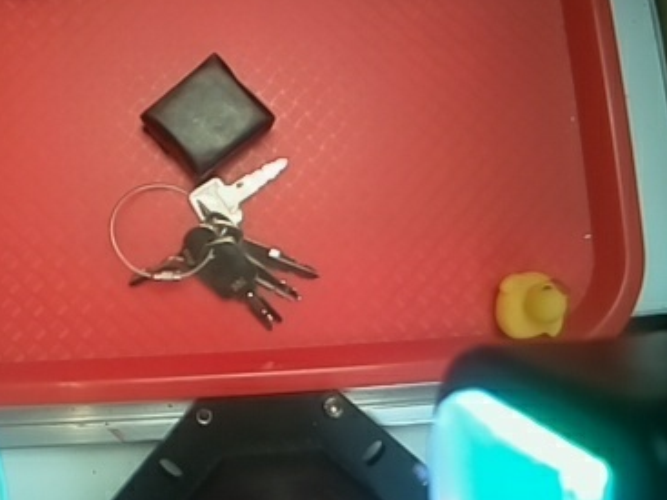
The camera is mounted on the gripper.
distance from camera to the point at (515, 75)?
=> Roughly 32.3 cm.
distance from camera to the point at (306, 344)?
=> Roughly 29.5 cm.
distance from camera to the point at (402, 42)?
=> Roughly 31.1 cm.
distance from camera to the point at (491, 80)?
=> Roughly 32.0 cm.
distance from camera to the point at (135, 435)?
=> Roughly 28.2 cm.
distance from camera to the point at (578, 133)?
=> Roughly 32.9 cm.
